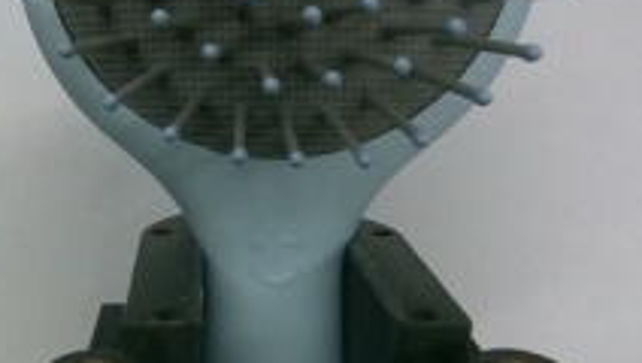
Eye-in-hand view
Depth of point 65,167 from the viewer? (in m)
0.171 m

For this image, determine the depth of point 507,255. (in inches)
6.9 in

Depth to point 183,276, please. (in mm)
84 mm

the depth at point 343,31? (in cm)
8.5 cm

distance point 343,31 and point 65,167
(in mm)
113 mm

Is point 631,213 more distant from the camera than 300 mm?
no

